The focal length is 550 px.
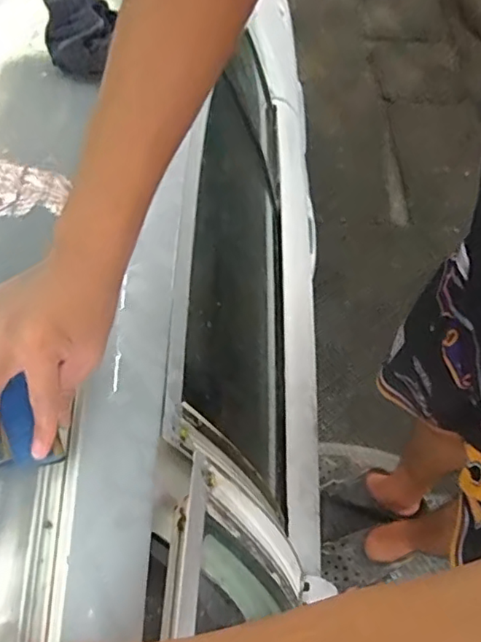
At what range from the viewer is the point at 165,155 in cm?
39.8

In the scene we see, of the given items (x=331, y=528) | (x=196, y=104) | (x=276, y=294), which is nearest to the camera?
(x=196, y=104)

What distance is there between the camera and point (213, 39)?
376mm

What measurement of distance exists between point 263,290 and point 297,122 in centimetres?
42.7

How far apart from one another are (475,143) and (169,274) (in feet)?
8.026

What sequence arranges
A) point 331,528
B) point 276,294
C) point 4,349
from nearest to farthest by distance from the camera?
point 4,349
point 276,294
point 331,528

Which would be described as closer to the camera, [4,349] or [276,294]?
[4,349]

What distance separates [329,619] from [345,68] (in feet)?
8.477

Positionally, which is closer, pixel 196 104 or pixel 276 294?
pixel 196 104

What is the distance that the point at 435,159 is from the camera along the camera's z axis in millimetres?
2694

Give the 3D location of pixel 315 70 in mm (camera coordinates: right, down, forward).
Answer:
(272, -947, 2510)

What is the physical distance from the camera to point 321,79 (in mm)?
2522

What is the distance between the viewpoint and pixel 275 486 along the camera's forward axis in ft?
2.574

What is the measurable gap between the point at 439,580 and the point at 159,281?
0.372 m

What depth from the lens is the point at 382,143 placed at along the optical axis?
8.495 ft

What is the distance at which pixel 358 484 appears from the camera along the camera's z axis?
1252 millimetres

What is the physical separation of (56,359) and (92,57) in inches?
14.63

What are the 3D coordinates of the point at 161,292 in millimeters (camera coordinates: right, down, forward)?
(-80, -22, 548)

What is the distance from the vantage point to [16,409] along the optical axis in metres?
0.383

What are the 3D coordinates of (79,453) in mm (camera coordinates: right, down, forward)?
(-125, 103, 403)

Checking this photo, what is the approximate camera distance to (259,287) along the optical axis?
3.342ft

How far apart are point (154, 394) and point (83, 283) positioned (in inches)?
5.10
